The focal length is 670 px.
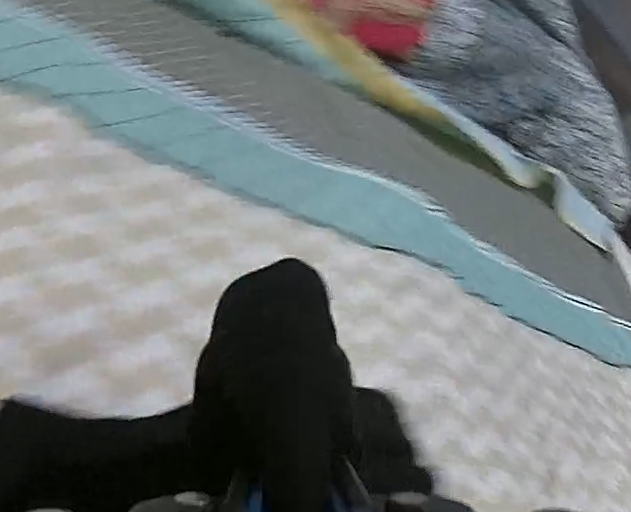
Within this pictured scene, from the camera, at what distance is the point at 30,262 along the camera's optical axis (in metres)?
0.297

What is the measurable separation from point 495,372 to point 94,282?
1.034 ft

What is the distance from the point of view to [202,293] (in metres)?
0.365

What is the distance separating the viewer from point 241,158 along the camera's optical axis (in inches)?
18.54

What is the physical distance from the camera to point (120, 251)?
0.342 metres

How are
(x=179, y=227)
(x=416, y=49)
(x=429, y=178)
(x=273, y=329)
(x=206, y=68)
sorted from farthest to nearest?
(x=416, y=49), (x=429, y=178), (x=206, y=68), (x=179, y=227), (x=273, y=329)

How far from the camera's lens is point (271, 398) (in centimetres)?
14.0

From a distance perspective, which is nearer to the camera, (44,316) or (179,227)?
(44,316)

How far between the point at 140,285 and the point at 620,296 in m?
0.698

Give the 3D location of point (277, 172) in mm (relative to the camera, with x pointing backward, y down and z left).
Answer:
(-488, -62, 28)

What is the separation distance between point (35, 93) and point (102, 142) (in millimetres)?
54

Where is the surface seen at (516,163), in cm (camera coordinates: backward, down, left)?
(-82.2, -12.1, -25.7)

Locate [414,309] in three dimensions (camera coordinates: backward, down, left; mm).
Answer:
(-478, 38, -72)

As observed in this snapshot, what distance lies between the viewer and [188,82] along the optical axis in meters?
0.483

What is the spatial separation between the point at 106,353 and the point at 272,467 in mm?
189

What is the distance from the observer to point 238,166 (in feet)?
1.520

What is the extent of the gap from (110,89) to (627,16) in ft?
4.111

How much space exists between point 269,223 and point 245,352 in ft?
0.982

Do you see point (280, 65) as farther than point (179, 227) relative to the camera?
Yes

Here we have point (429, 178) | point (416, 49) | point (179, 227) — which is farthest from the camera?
point (416, 49)

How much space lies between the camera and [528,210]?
780 mm

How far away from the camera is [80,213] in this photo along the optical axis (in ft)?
1.110

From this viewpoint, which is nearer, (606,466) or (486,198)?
(606,466)
